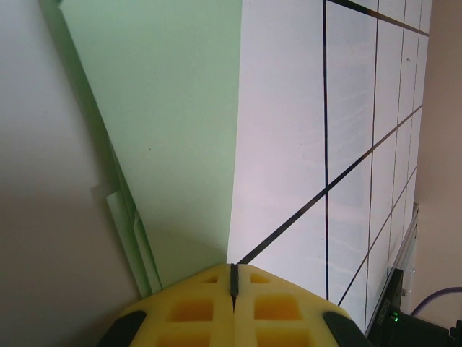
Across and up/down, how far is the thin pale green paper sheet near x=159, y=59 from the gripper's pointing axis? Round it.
left by 1 in; up by 3 in

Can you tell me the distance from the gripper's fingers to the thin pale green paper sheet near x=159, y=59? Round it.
3 in

